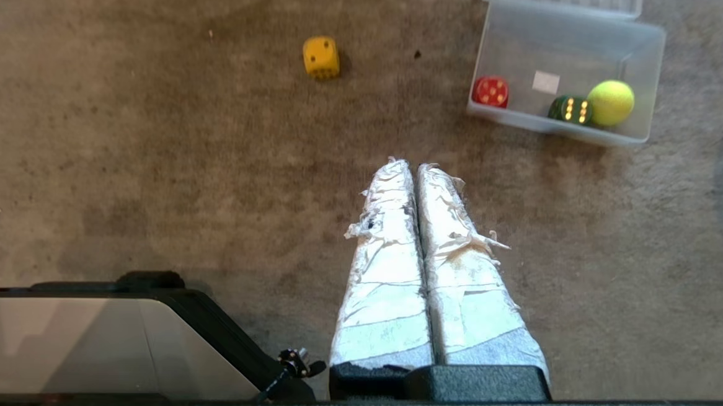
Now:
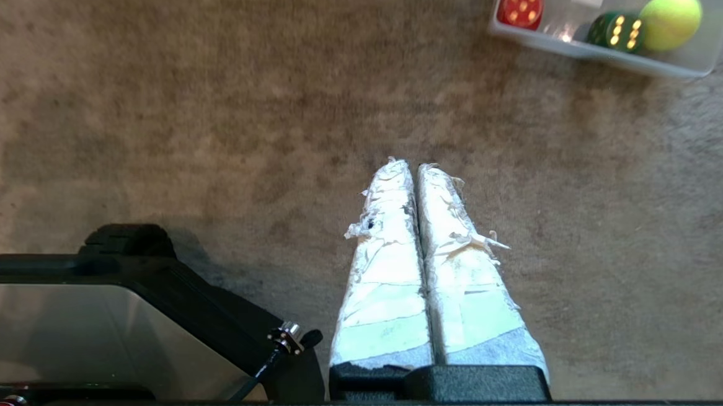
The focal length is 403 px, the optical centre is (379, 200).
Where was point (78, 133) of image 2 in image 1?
[118, 195]
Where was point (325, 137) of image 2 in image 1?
[332, 198]
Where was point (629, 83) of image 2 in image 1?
[588, 153]
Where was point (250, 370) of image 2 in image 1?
[260, 386]
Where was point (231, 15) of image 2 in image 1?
[258, 100]
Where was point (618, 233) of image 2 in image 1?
[596, 283]
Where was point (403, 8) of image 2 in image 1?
[398, 95]
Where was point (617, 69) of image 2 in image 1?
[576, 140]
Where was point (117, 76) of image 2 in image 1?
[158, 148]
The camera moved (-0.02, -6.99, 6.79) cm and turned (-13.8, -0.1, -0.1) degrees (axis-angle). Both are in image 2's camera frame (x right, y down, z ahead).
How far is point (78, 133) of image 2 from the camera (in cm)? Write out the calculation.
Match in image 1: (118, 195)
Lens distortion: small
With the camera's turn undone = (118, 195) rotated by (13.8, 0.1, 0.1) degrees = (111, 95)
Parallax in y = 95 − 133 = -38 px
Pixels from centre = 95 − 200 = -105 px
Depth = (focal length × move down − pixels from centre × move ahead) / parallax = (403 × (-6.99) − (-105) × 6.79) / (-38) = (-2816.97 − (-712.95)) / (-38) = -2104.02 / (-38) = 55.4 cm
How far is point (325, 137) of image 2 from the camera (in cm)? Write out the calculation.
Match in image 1: (332, 198)
Lens distortion: small
With the camera's turn undone = (332, 198) rotated by (13.8, 0.1, 0.1) degrees = (331, 99)
Parallax in y = 99 − 137 = -38 px
Pixels from centre = 99 − 200 = -101 px
Depth = (focal length × move down − pixels from centre × move ahead) / parallax = (403 × (-6.99) − (-101) × 6.79) / (-38) = (-2816.97 − (-685.79)) / (-38) = -2131.18 / (-38) = 56.1 cm
